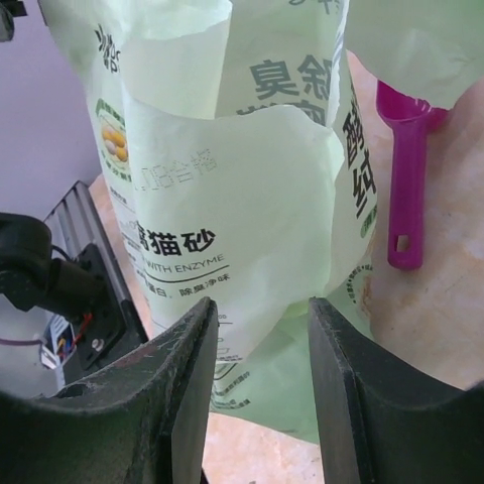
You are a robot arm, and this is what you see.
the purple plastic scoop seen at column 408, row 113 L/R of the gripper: right
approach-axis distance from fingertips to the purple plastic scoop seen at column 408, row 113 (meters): 0.235
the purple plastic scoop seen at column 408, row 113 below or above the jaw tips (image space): above
